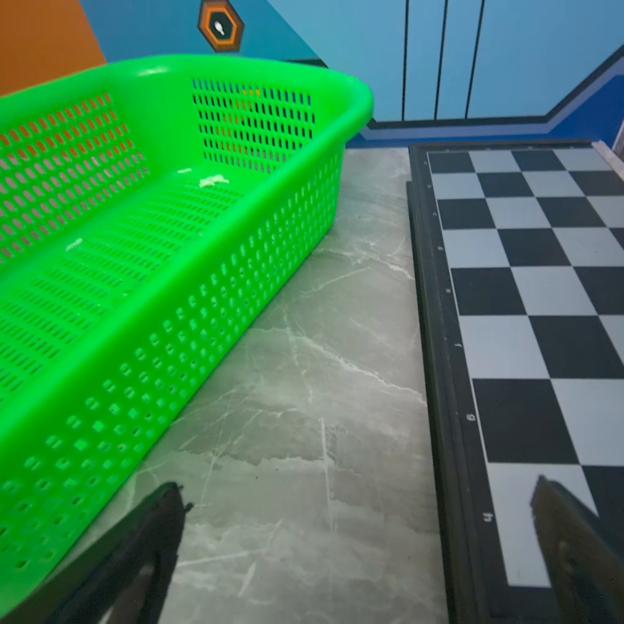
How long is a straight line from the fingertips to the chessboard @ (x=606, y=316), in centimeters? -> 16.4 cm.
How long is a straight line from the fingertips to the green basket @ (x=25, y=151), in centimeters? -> 36.0 cm.
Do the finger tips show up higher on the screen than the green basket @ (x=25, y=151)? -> No.
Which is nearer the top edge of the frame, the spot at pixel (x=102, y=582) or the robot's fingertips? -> The robot's fingertips.
